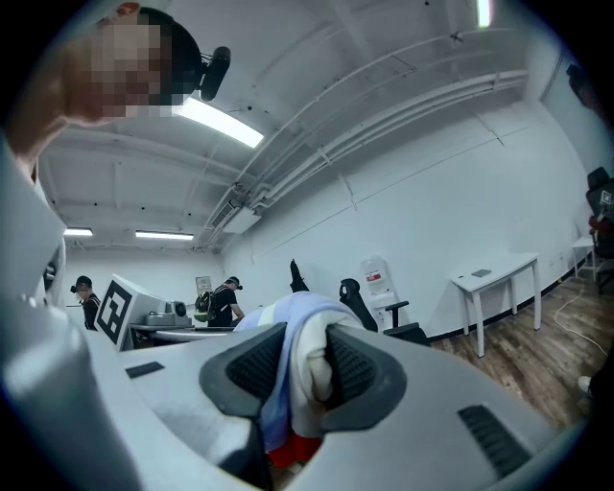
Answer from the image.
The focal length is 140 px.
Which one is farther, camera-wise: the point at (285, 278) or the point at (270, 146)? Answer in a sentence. The point at (285, 278) is the more distant one.
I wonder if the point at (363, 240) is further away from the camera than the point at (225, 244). no
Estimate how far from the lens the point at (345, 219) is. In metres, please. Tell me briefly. Maybe 2.01 m.
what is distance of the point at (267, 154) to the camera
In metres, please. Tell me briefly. Close to 2.17 m.
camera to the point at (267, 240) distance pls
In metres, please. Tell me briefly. 2.95 m or so.
